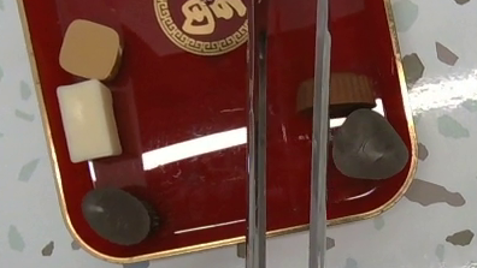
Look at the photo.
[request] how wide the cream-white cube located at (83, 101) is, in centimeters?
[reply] around 2.3 cm
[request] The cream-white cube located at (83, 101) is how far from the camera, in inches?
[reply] around 8.5 in
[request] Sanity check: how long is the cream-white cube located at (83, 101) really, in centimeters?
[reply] around 3.6 cm
